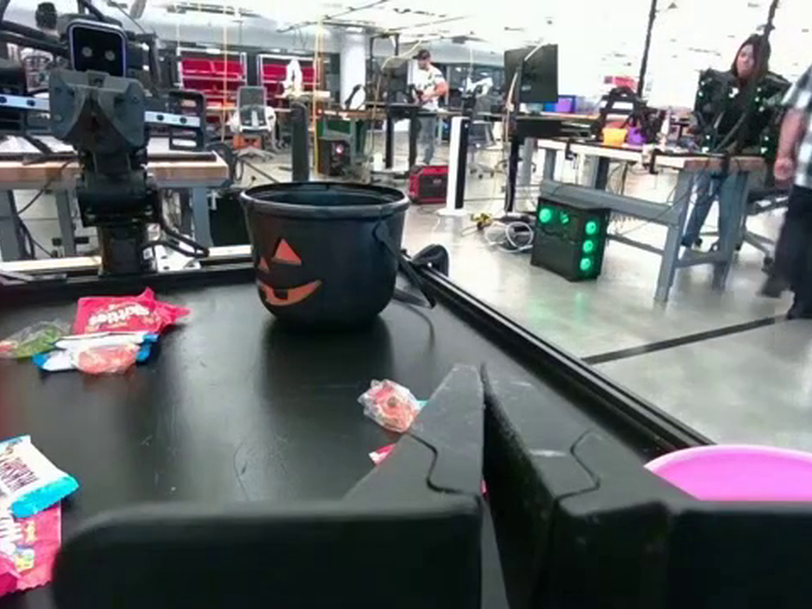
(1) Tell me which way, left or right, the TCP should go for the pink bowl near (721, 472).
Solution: right
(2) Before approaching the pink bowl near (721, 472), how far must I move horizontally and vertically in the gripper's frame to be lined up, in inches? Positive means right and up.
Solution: (4.1, -3.1)
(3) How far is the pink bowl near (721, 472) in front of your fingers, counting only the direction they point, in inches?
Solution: 3.0
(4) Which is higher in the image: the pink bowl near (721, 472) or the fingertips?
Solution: the fingertips
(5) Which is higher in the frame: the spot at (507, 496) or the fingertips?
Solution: the fingertips
